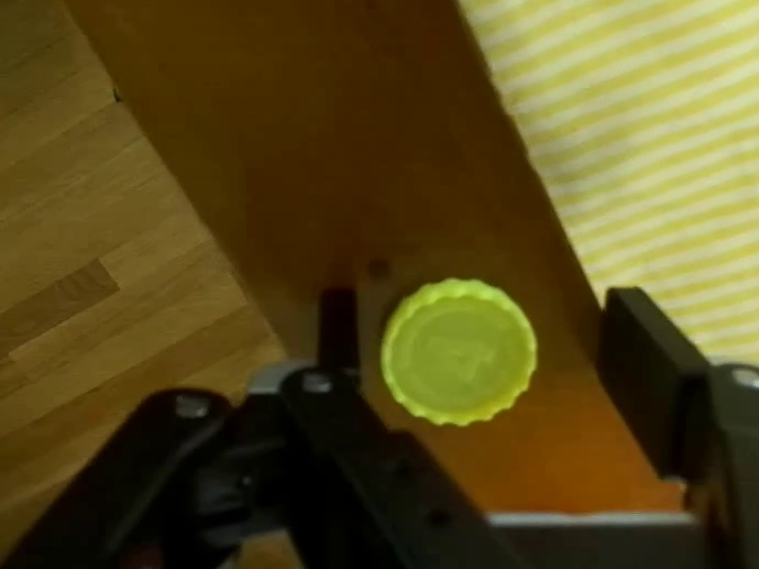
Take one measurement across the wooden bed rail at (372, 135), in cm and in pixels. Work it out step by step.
Real size ≈ 6.3 cm
Endpoints: (212, 237), (484, 64)
Size in the image = √((484 − 212)² + (237 − 64)²) = 322 px
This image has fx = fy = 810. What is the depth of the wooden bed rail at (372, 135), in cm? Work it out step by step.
Depth = focal length × real size / size in the image = 810 × 6.3 / 322 = 15.8 cm
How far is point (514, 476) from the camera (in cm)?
18.5
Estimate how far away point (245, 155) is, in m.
0.156
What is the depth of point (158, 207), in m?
1.101
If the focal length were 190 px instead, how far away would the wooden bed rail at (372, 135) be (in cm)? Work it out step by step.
Depth = focal length × real size / size in the image = 190 × 6.3 / 322 = 3.7 cm
